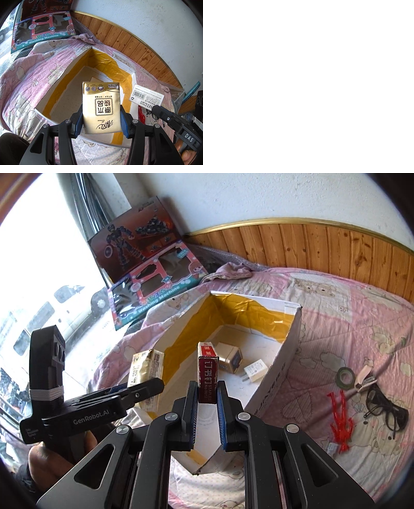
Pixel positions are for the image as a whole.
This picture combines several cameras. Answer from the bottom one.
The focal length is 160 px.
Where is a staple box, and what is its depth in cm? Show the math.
Position in the image: (207, 380)
Edges: (197, 373), (217, 372)
Apparent size = sqrt((217 - 197)^2 + (373 - 372)^2) = 20 px
Physical size ≈ 1.4 cm
Depth = focal length * physical size / apparent size = 160 * 1.4 / 20 = 11.2 cm
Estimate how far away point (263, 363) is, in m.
0.310
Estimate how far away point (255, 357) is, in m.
0.351
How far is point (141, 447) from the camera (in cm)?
6.3
